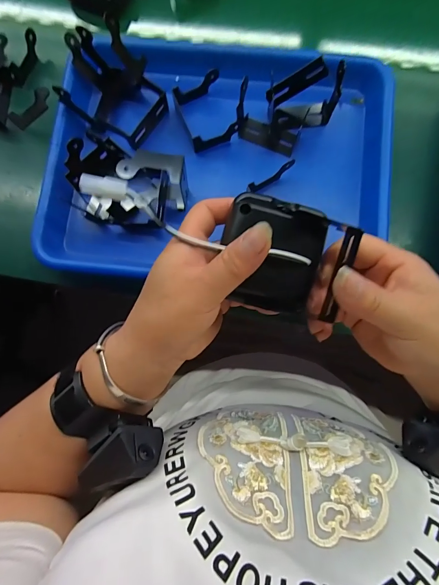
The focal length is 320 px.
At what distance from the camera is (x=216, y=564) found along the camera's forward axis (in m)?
0.160

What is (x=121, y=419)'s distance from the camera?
0.223 meters

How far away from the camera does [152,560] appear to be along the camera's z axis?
0.152 meters

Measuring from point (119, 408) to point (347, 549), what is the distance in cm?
16.1

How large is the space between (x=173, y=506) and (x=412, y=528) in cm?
13.8

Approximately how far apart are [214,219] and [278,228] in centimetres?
4.9

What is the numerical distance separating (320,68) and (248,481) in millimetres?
351

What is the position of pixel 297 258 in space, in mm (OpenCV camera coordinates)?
(49, -21, 200)

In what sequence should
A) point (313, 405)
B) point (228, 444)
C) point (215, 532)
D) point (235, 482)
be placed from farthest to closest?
1. point (313, 405)
2. point (228, 444)
3. point (235, 482)
4. point (215, 532)

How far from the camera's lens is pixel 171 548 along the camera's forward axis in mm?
158

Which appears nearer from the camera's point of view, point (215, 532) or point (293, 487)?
point (215, 532)

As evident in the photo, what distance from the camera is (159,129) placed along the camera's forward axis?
340 millimetres

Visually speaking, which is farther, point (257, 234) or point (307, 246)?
point (307, 246)

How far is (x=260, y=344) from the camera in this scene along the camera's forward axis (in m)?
0.534

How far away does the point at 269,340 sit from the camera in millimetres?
531

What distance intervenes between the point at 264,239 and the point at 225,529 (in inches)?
6.22

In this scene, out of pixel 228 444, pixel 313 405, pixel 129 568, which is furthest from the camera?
pixel 313 405

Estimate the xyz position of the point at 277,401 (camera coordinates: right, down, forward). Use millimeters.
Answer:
(57, 107, 315)

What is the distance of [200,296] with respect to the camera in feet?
0.617

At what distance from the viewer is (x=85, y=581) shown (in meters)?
0.143

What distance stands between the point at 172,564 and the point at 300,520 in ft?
0.266

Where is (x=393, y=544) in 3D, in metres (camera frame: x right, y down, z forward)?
(0.098, 0.143, 0.182)

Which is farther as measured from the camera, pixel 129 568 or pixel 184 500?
pixel 184 500
